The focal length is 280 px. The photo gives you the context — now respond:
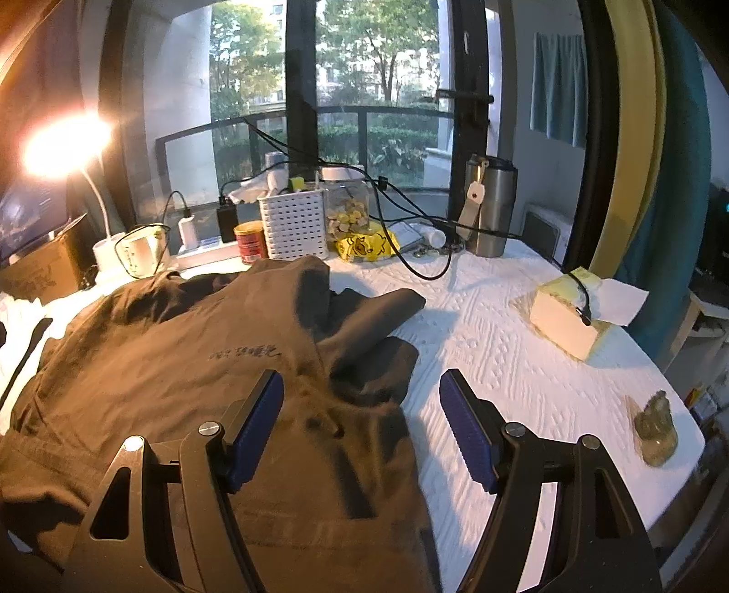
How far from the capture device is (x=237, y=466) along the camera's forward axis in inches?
2.45

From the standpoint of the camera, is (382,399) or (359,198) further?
(359,198)

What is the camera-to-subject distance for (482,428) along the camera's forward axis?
2.88 inches

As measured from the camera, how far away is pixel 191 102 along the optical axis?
15.58 inches

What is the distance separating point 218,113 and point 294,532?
649mm

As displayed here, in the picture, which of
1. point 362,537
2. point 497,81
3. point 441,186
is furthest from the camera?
point 497,81

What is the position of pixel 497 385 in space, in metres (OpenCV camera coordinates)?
(0.120, 0.077, 0.219)

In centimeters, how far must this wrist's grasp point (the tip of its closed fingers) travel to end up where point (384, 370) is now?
9.9

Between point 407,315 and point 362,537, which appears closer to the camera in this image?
point 362,537

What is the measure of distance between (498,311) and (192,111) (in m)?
0.660

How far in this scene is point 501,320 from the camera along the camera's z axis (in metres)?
0.293

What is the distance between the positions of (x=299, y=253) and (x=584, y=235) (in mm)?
859

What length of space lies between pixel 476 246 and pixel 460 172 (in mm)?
202

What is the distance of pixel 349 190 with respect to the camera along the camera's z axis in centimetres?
39.3

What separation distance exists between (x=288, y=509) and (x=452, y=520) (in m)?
0.103

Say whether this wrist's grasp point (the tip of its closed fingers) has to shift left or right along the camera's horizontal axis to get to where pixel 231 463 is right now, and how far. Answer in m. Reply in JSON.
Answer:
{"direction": "left", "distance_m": 0.037}

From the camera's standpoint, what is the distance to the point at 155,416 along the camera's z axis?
18.6 centimetres

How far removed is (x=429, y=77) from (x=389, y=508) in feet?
2.212

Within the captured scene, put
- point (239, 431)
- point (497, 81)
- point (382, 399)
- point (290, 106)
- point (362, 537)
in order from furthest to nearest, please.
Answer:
point (497, 81) > point (290, 106) > point (382, 399) > point (362, 537) > point (239, 431)

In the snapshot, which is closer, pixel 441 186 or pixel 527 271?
pixel 527 271

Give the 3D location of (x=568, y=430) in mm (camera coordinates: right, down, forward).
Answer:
(172, 109, 166)

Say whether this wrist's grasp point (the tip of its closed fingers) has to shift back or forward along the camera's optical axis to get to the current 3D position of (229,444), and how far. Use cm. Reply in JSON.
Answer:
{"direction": "back", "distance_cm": 6.3}

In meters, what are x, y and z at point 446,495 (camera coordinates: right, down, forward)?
(0.056, 0.128, 0.145)

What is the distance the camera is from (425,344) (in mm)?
270

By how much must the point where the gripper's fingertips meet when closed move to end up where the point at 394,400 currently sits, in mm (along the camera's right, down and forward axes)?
(25, 42, 77)

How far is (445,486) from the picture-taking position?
0.150m

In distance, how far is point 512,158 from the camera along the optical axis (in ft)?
5.507
